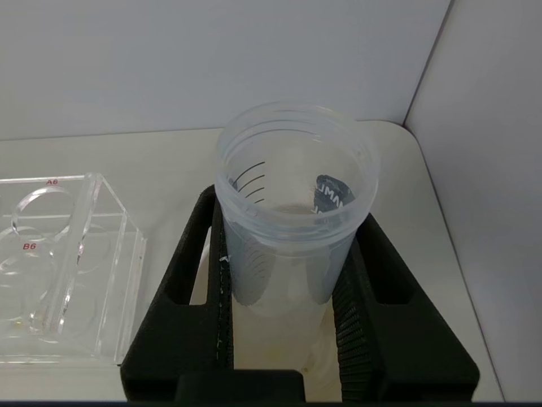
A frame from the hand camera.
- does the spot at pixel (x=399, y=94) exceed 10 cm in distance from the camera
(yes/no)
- yes
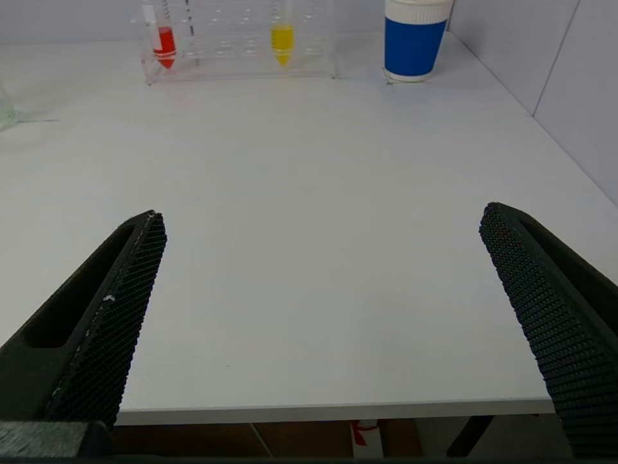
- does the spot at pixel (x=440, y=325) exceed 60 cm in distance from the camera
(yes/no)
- no
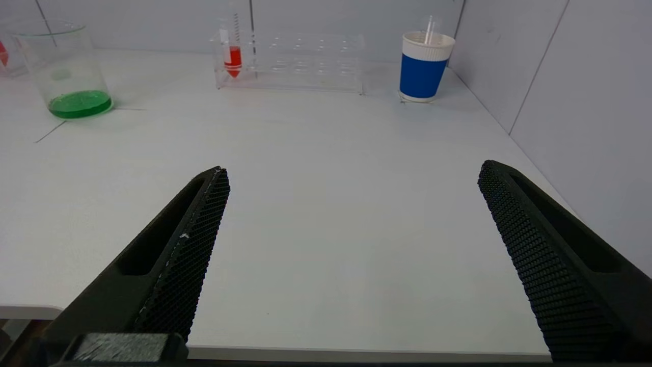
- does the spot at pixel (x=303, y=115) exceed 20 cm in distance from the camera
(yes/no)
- yes
